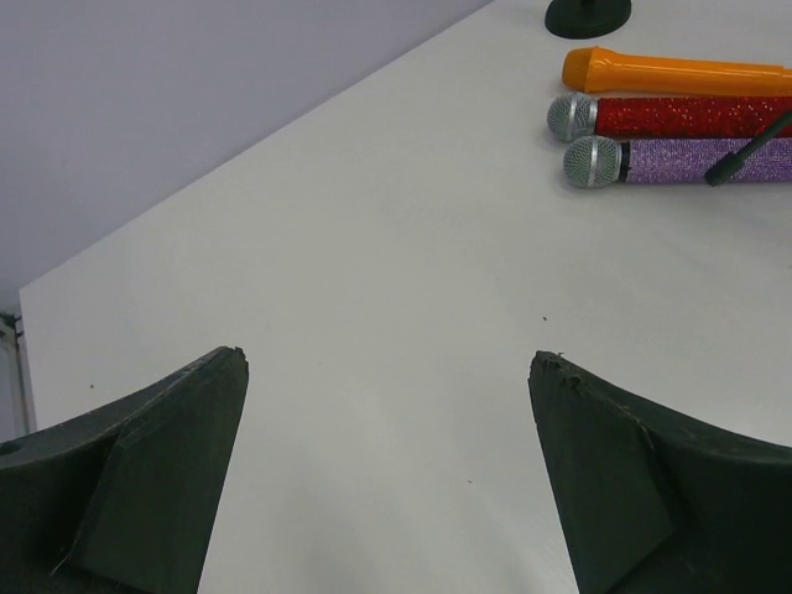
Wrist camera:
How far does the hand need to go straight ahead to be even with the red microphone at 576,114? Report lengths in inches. 15.1
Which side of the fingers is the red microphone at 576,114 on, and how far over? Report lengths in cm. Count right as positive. +19.2
